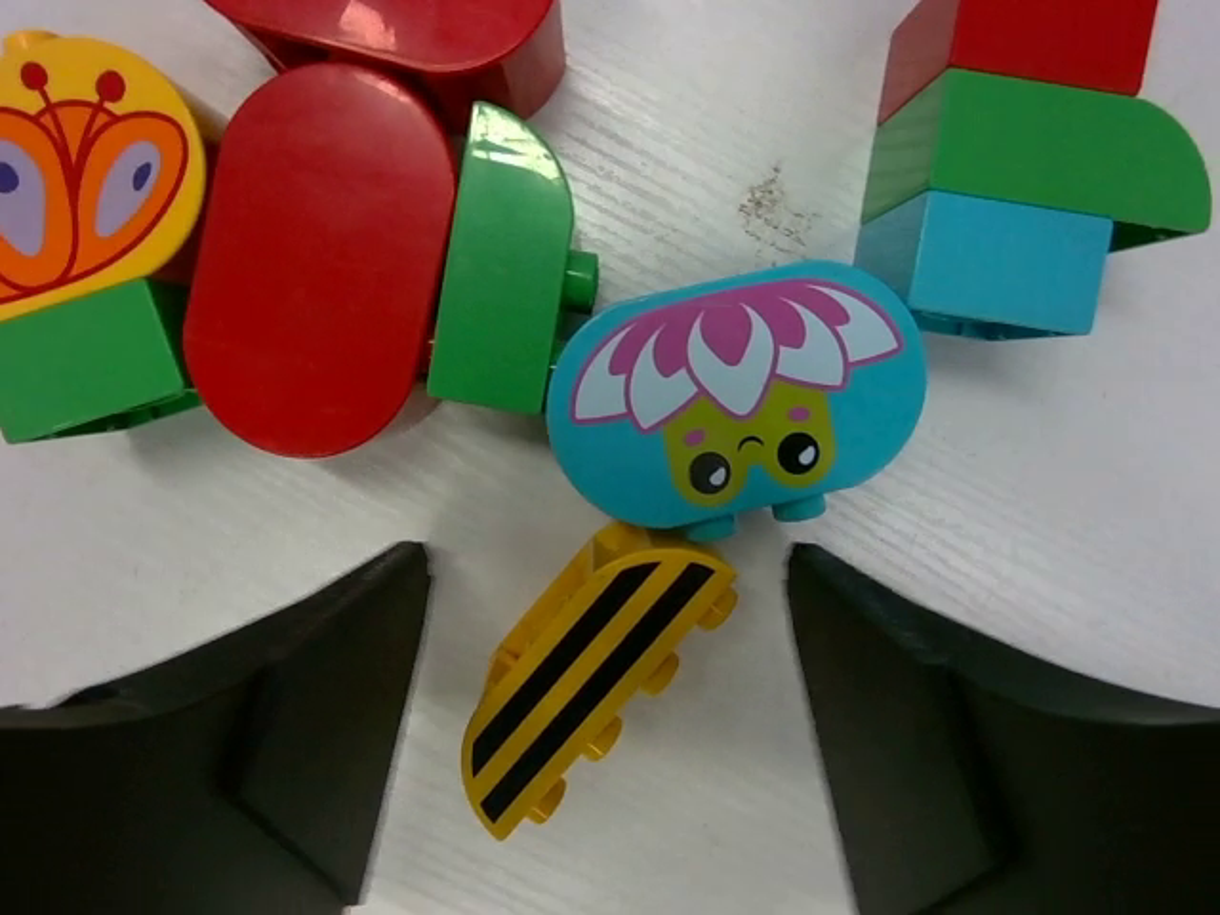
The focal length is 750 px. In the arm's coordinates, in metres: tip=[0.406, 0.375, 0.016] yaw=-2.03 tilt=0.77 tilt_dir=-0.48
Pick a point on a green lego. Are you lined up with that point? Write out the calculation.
Green lego: pixel (515, 277)
Going straight down, the gripper lands at: (603, 559)
Gap right in the picture ≈ -0.014 m
Gap up in the picture ≈ 0.051 m
Picture right, in the arm's axes = (cos(yaw), sin(yaw)) = (cos(-2.03), sin(-2.03)) = (-0.443, -0.896)
Picture up, in the arm's axes = (-sin(yaw), cos(yaw)) = (0.896, -0.443)
Move = gap right × picture right + gap up × picture up = -0.014 × (-0.443, -0.896) + 0.051 × (0.896, -0.443) = (0.052, -0.010) m
Goal = tip + move = (0.406, 0.375) + (0.052, -0.010) = (0.458, 0.365) m
Length of the move = √(0.052² + (-0.010)²) = 0.053 m
Lined up (within 0.02 m)? 0.053 ≥ 0.02, so no
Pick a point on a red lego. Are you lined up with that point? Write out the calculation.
Red lego: pixel (1070, 42)
Going straight down, the gripper lands at: (603, 559)
Gap right in the picture ≈ 0.074 m
Gap up in the picture ≈ 0.088 m
Picture right, in the arm's axes = (cos(yaw), sin(yaw)) = (cos(-2.03), sin(-2.03)) = (-0.443, -0.896)
Picture up, in the arm's axes = (-sin(yaw), cos(yaw)) = (0.896, -0.443)
Move = gap right × picture right + gap up × picture up = 0.074 × (-0.443, -0.896) + 0.088 × (0.896, -0.443) = (0.046, -0.105) m
Goal = tip + move = (0.406, 0.375) + (0.046, -0.105) = (0.452, 0.270) m
Length of the move = √(0.046² + (-0.105)²) = 0.115 m
Lined up (within 0.02 m)? 0.115 ≥ 0.02, so no
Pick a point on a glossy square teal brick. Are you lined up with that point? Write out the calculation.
Glossy square teal brick: pixel (980, 267)
Going straight down, the gripper lands at: (603, 559)
Gap right in the picture ≈ 0.061 m
Gap up in the picture ≈ 0.053 m
Picture right, in the arm's axes = (cos(yaw), sin(yaw)) = (cos(-2.03), sin(-2.03)) = (-0.443, -0.896)
Picture up, in the arm's axes = (-sin(yaw), cos(yaw)) = (0.896, -0.443)
Move = gap right × picture right + gap up × picture up = 0.061 × (-0.443, -0.896) + 0.053 × (0.896, -0.443) = (0.020, -0.078) m
Goal = tip + move = (0.406, 0.375) + (0.020, -0.078) = (0.426, 0.297) m
Length of the move = √(0.020² + (-0.078)²) = 0.081 m
Lined up (within 0.02 m)? 0.081 ≥ 0.02, so no
